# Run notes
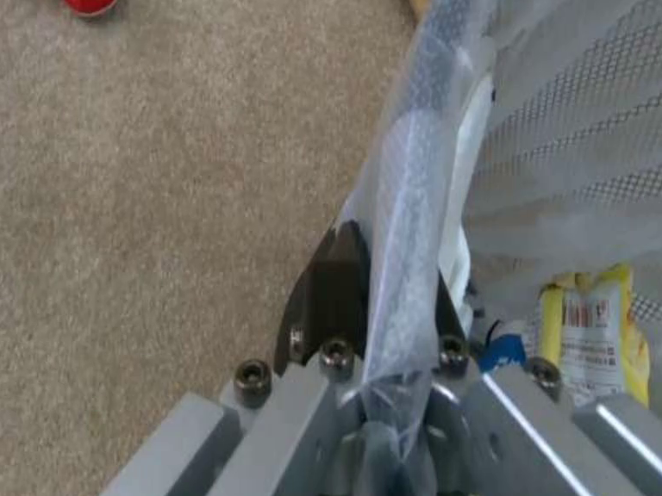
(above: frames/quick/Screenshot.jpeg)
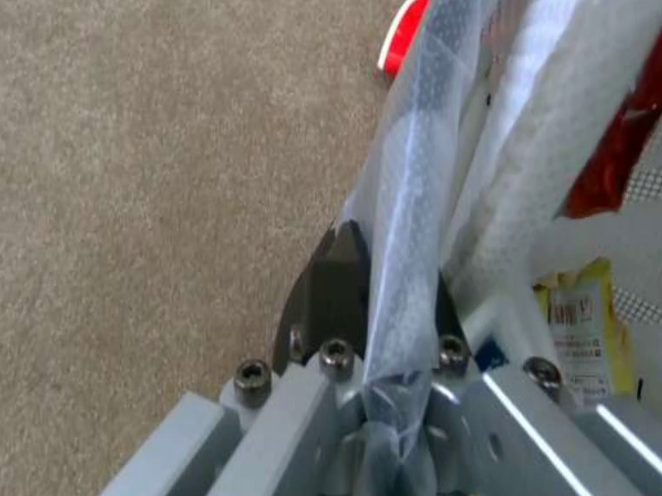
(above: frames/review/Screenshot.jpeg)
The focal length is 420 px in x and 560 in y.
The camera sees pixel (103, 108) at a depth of 379 millimetres.
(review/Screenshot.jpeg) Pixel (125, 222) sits 350 millimetres from the camera.
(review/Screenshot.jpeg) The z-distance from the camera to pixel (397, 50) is 433 millimetres.
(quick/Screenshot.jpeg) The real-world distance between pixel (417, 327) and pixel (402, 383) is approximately 11 millimetres.
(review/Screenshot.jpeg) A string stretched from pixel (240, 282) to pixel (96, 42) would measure 229 millimetres.
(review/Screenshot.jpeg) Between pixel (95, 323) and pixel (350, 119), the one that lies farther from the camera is pixel (350, 119).
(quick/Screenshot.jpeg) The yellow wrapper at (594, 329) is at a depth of 216 millimetres.
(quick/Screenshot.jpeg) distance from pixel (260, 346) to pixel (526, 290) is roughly 197 millimetres
